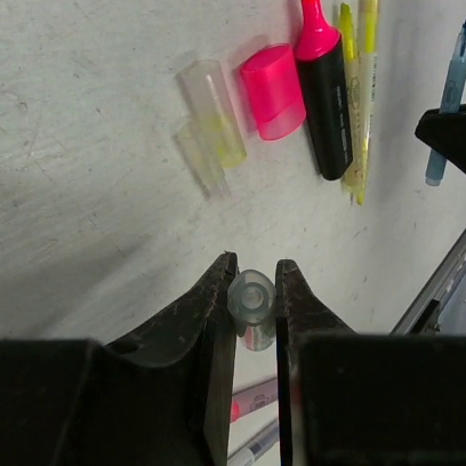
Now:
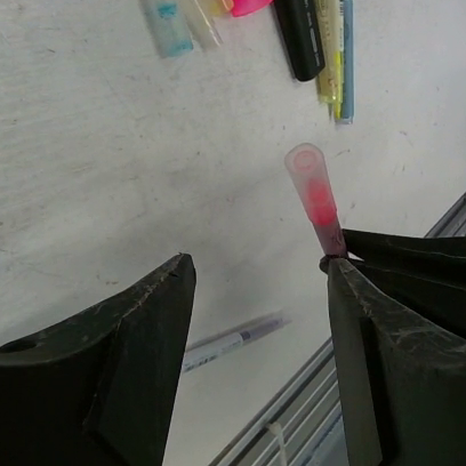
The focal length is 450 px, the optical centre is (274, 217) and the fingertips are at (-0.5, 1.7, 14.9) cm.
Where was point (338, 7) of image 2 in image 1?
[370, 93]
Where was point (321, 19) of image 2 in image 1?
[352, 112]
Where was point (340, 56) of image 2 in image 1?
[368, 143]
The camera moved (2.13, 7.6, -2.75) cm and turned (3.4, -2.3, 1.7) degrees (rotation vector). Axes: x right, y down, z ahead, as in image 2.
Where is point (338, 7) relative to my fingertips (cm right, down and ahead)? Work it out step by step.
In image 1: (370, 93)
Lens distortion: small
Without the rotation = (370, 93) rotated by (-3.4, 2.3, -1.7) degrees = (384, 117)
Disparity in y = 117 - 7 = 110 px
Pixels from centre = 117 - 217 = -100 px
Depth = (focal length · move down - pixels from centre · move ahead) / disparity = (450 · 7.6 - (-100) · (-2.75)) / 110 = (3420 - 275) / 110 = 3145 / 110 = 28.6 cm
Right of the camera ≈ 4.1 cm
Down from the camera ≈ -13.5 cm
From the fingertips = (right, down, depth) - fingertips = (4.1, -13.5, 28.6) - (-0.5, 1.7, 14.9) = (4.6, -15.2, 13.7) cm
Would closing now pinch that exact spot? no
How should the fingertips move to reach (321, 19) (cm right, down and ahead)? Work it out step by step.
In image 1: (352, 112)
Lens distortion: small
Without the rotation = (352, 112) rotated by (-3.4, 2.3, -1.7) degrees = (367, 137)
Disparity in y = 137 - 19 = 118 px
Pixels from centre = 137 - 217 = -80 px
Depth = (focal length · move down - pixels from centre · move ahead) / disparity = (450 · 7.6 - (-80) · (-2.75)) / 118 = (3420 - 220) / 118 = 3200 / 118 = 27.1 cm
Right of the camera = (x - centre x) · depth / focal length = (321 - 274) · 27.1 / 450 = 2.8 cm
Down from the camera = (y - centre y) · depth / focal length = (19 - 217) · 27.1 / 450 = -11.9 cm
From the fingertips = (right, down, depth) - fingertips = (2.8, -11.9, 27.1) - (-0.5, 1.7, 14.9) = (3.3, -13.6, 12.2) cm
Would closing now pinch that exact spot? no
